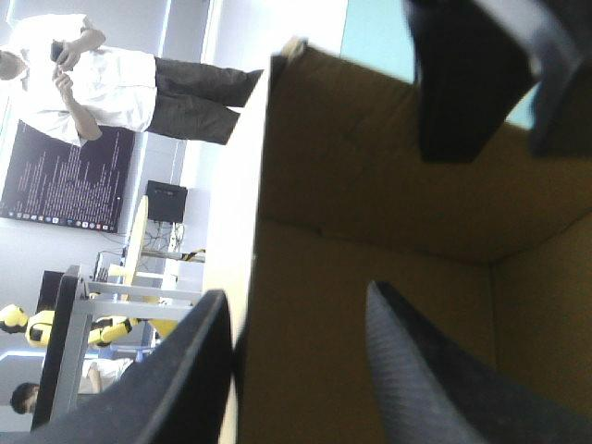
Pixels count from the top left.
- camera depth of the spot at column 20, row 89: 6 feet
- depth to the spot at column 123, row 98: 6 feet
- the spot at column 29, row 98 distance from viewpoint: 6 feet
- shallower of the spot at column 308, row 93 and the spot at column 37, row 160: The spot at column 308, row 93
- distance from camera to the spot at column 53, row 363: 4 feet
